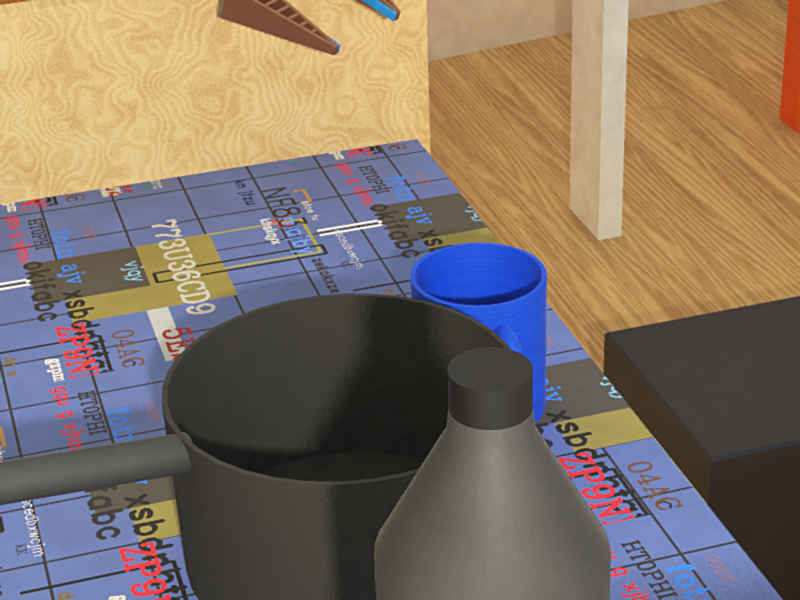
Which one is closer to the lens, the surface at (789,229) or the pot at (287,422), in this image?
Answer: The pot at (287,422)
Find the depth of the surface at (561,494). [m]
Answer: 0.64 m
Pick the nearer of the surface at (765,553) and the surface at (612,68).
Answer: The surface at (765,553)
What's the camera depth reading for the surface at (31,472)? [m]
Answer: 0.91 m
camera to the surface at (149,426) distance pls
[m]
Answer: 1.18 m
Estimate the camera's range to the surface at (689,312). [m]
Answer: 2.95 m
